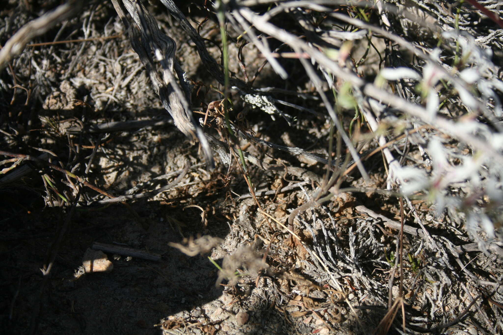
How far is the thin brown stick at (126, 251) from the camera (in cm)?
51.2
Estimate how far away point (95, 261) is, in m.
0.503
